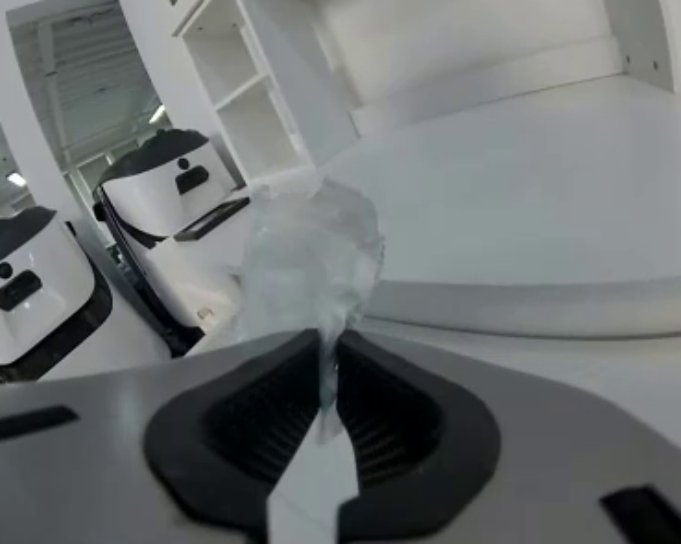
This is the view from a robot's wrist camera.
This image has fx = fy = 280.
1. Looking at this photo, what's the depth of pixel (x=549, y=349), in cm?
The camera is 21.7 centimetres from pixel (x=549, y=349).
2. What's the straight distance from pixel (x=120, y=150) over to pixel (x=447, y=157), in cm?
~696.3 centimetres
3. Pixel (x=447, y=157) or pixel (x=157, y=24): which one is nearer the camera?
Closer: pixel (x=447, y=157)
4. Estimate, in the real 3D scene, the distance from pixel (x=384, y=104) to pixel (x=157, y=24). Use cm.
Looks like 142.7 centimetres.
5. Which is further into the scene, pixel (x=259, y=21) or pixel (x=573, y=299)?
Pixel (x=259, y=21), by depth.
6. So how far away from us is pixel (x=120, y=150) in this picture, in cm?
I'd estimate 467.0 centimetres.
